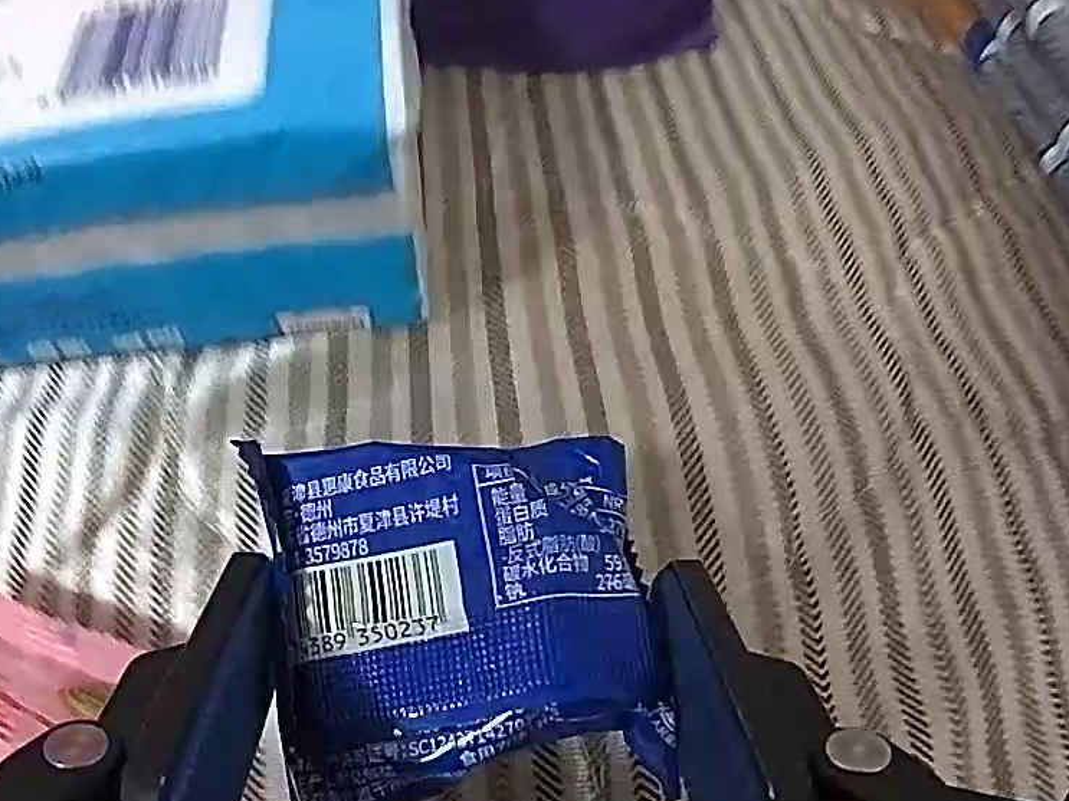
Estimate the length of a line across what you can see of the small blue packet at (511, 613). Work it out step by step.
Physical size ~ 4.4 cm
Opposite edges: (282, 639), (641, 599)
Size in pixels = sqrt((641 - 282)**2 + (639 - 599)**2) = 361 px
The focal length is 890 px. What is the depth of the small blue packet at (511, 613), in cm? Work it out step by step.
Distance from the camera = focal length * physical size / size in pixels = 890 * 4.4 / 361 = 10.8 cm
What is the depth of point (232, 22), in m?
0.15
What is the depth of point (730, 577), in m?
0.15
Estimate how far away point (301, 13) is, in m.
0.15
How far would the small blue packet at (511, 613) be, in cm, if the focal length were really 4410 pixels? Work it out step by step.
Distance from the camera = focal length * physical size / size in pixels = 4410 * 4.4 / 361 = 53.8 cm
